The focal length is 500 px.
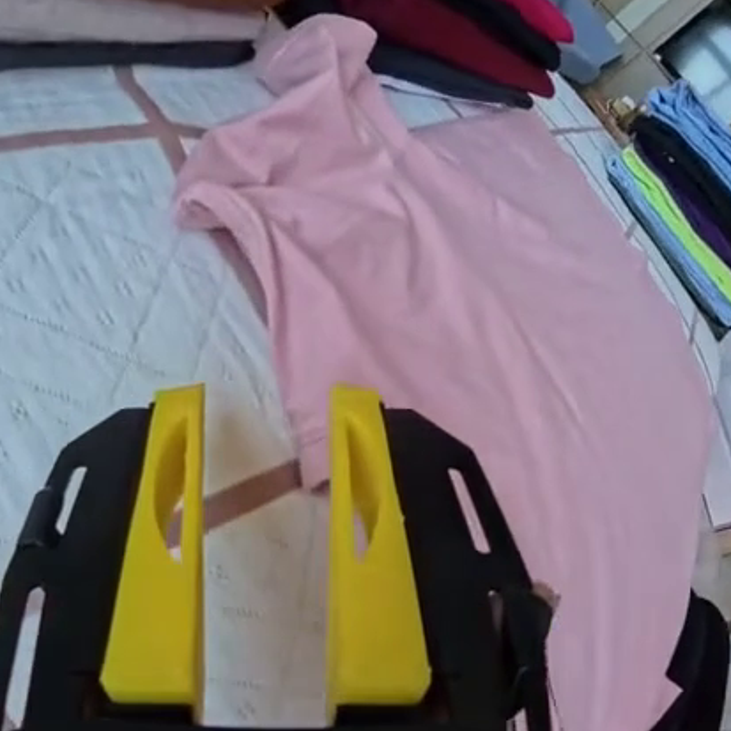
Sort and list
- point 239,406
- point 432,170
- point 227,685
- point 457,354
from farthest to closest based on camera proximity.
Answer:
point 432,170, point 457,354, point 239,406, point 227,685

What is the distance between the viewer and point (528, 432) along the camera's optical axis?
417 mm

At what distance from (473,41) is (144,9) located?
431 mm

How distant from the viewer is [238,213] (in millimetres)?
303

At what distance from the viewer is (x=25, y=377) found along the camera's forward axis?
20.0 centimetres

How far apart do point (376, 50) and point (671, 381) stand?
64.6cm

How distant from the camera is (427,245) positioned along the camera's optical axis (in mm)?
443

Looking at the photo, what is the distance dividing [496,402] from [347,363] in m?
0.149

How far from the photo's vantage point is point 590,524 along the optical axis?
428 mm

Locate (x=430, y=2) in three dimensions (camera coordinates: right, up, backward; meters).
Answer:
(0.094, 0.397, -0.479)

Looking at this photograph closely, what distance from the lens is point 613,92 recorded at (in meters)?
4.064

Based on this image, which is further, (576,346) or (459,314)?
(576,346)

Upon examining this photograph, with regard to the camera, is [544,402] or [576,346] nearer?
[544,402]

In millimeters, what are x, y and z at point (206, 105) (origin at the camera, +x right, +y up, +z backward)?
(-118, 214, -361)

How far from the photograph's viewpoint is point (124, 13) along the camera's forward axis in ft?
0.908

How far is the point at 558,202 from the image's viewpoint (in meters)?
0.736

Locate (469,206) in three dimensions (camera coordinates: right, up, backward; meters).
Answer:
(0.118, 0.171, -0.533)

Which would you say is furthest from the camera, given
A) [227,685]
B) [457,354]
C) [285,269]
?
[457,354]

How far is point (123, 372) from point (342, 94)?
0.927 feet

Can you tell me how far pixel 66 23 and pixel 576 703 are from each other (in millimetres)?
632

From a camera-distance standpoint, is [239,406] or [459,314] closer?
[239,406]

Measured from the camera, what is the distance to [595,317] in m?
0.621

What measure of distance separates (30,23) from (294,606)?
39.6cm
